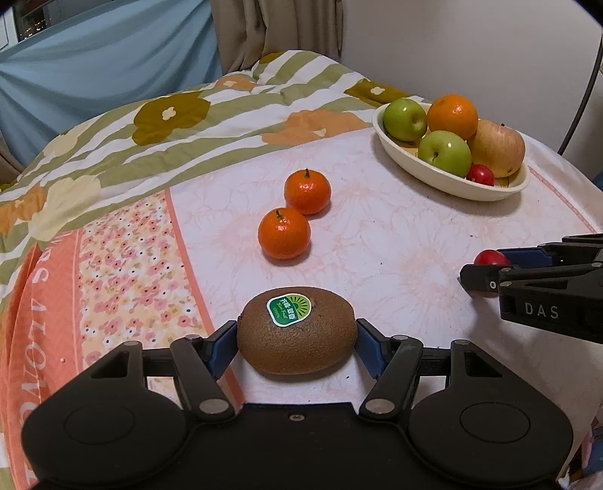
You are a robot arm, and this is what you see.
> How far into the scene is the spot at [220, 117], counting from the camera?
Roughly 27 in from the viewpoint.
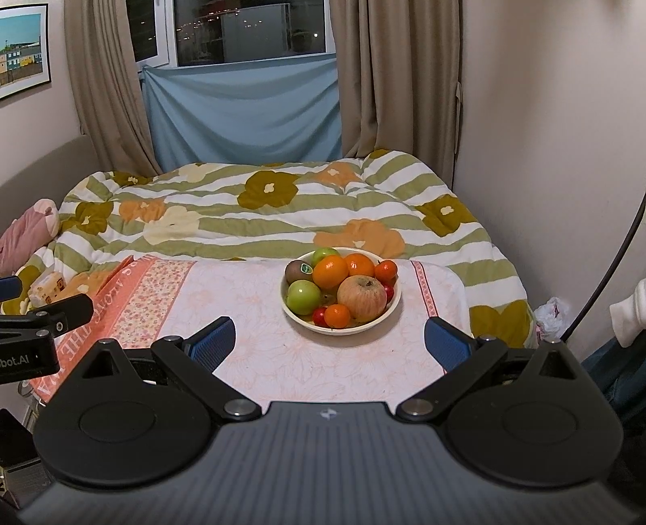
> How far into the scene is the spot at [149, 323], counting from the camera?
Roughly 18 in from the viewpoint.
